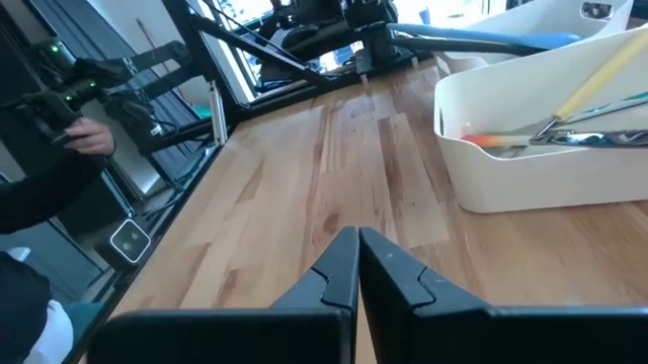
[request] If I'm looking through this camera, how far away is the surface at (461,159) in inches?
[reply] 10.1 in
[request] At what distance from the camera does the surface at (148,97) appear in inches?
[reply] 31.1 in
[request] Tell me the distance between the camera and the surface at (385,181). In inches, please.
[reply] 14.8 in
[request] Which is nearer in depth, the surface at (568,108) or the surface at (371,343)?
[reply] the surface at (371,343)
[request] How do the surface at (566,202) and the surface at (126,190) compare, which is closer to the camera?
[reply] the surface at (566,202)
